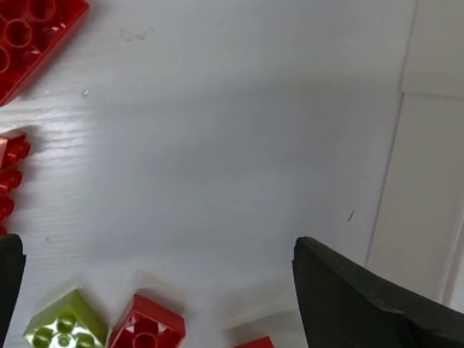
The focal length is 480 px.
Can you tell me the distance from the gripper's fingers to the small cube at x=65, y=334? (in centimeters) About 12.5 cm
